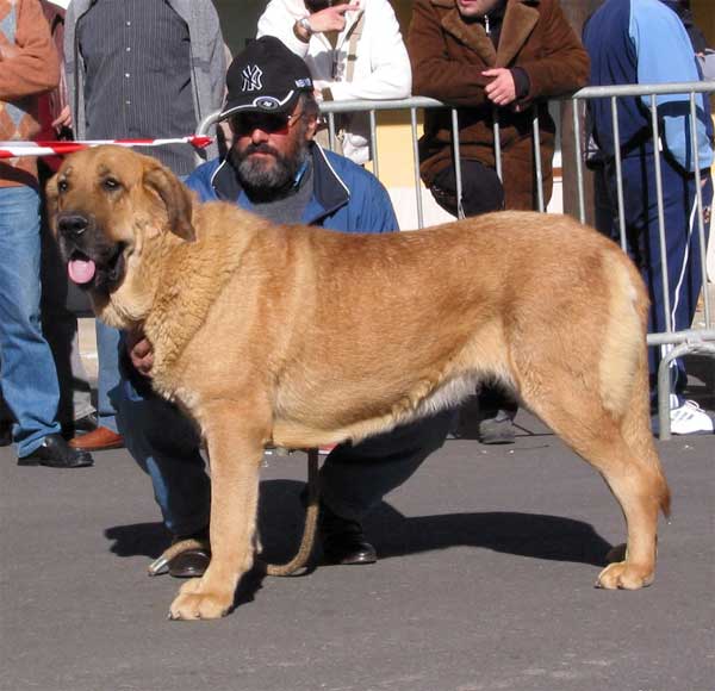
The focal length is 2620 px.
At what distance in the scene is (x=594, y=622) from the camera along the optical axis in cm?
857

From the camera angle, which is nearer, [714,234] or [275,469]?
[275,469]

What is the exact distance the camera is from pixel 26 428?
13.5m

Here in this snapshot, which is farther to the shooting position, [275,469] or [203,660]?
[275,469]

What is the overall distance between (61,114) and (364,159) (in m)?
1.66

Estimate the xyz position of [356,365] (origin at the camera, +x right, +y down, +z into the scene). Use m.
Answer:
(0.00, 0.07, 9.10)

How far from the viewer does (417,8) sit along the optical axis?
1386 cm

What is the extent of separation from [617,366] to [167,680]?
2.15m

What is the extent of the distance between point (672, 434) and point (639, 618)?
212 inches

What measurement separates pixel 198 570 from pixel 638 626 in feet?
6.48

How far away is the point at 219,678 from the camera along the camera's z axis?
25.6 feet

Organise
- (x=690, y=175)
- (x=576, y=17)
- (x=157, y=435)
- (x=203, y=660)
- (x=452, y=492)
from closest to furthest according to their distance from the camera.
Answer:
(x=203, y=660), (x=157, y=435), (x=452, y=492), (x=690, y=175), (x=576, y=17)

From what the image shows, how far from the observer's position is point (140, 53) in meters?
13.6

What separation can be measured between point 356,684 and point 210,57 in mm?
6674

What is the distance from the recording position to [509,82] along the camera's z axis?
13408 millimetres

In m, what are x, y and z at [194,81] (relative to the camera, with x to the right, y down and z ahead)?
(-0.86, -1.39, 13.81)

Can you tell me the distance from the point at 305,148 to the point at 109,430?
432 centimetres

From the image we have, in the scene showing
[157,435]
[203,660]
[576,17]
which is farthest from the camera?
[576,17]

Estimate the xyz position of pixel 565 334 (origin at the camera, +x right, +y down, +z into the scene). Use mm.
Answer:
(714, -39, 8980)

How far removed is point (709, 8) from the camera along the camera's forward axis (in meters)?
23.9

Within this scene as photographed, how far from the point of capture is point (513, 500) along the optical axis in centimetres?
1173

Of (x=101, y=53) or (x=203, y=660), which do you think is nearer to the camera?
(x=203, y=660)

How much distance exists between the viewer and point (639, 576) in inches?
360
